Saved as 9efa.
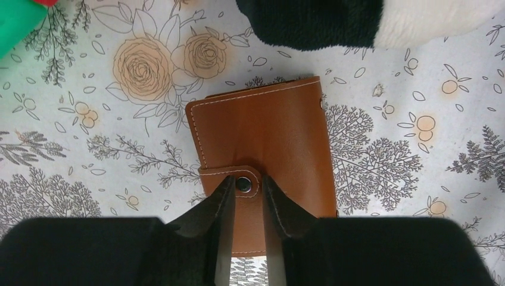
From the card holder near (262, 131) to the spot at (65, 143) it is 0.141 m.
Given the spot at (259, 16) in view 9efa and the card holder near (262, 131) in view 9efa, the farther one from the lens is the card holder near (262, 131) in view 9efa.
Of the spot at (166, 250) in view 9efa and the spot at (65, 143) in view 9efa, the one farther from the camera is the spot at (65, 143) in view 9efa.
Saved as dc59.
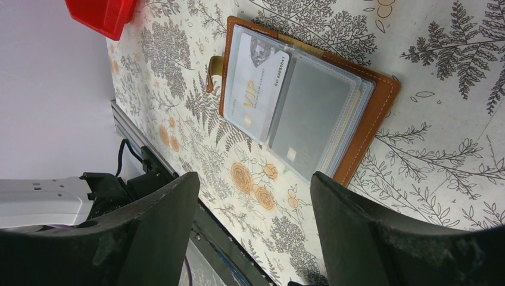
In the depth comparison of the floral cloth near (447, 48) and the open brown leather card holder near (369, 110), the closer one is the floral cloth.
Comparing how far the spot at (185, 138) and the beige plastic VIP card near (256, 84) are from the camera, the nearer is the beige plastic VIP card near (256, 84).
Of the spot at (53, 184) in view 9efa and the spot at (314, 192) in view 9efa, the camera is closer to the spot at (314, 192) in view 9efa.
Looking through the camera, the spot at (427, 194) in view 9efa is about 0.168 m away.
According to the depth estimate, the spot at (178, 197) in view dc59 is 0.112 m from the camera.
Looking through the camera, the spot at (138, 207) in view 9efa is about 0.186 m away.
